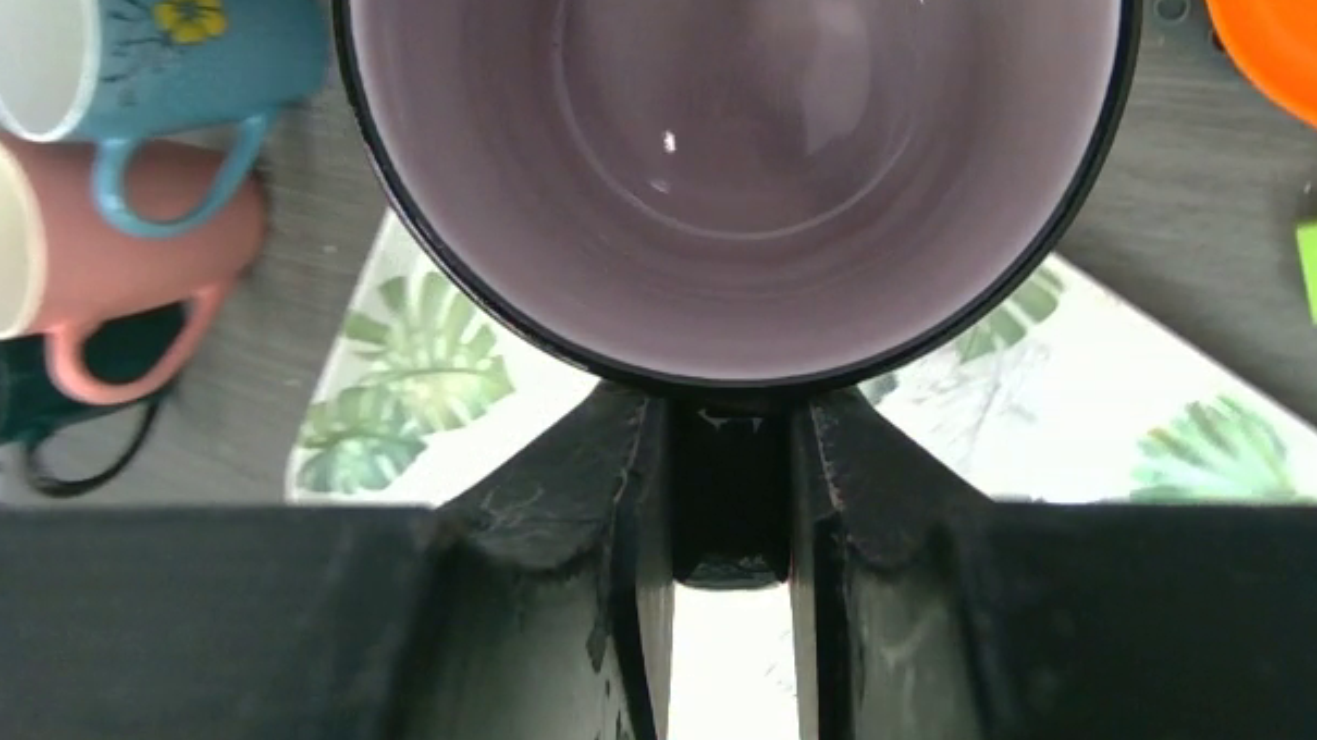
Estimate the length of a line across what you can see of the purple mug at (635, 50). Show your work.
Actual size ≈ 8.8 cm
Opposite edges: (342, 50), (1133, 50)
Size in pixels = 1133 − 342 = 791 px
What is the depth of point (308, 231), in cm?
43.0
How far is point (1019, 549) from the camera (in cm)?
3.3
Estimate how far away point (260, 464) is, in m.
0.465
